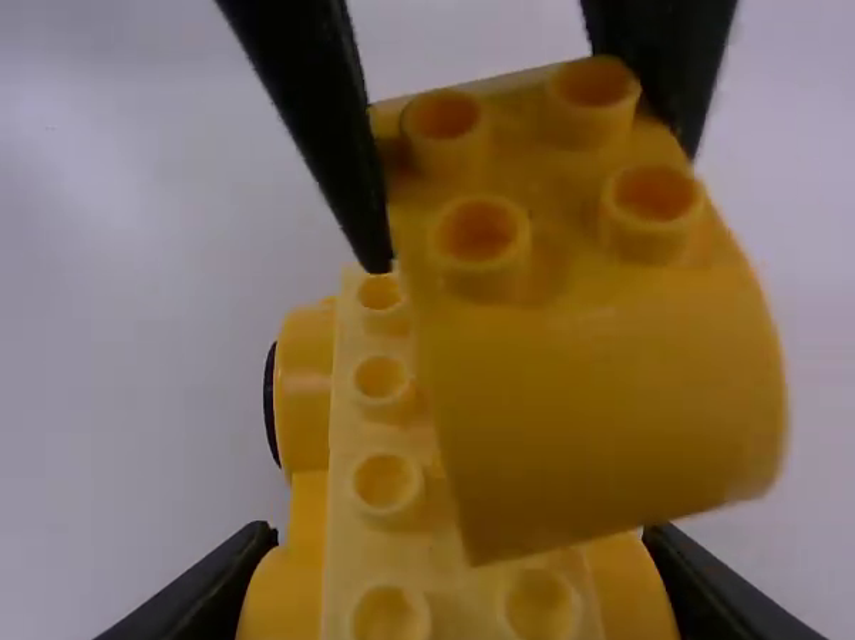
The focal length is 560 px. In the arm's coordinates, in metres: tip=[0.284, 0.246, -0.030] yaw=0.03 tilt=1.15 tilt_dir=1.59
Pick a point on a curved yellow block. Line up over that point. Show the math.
Curved yellow block: at (302, 380)
Spot straight below the gripper: (461, 552)
Error right in the image ≈ -0.024 m
Error up in the image ≈ 0.019 m
Image right, in the arm's axes = (cos(yaw), sin(yaw)) = (cos(0.03), sin(0.03)) = (1.000, 0.030)
Image up, in the arm's axes = (-sin(yaw), cos(yaw)) = (-0.030, 1.000)
Move = error right × image right + error up × image up = -0.024 × (1.000, 0.030) + 0.019 × (-0.030, 1.000) = (-0.025, 0.018) m
New position = tip + move = (0.284, 0.246) + (-0.025, 0.018) = (0.259, 0.264) m
Distance to move = √((-0.025)² + 0.018²) = 0.031 m
Lined up already (within 0.02 m)? 0.031 ≥ 0.02, so no
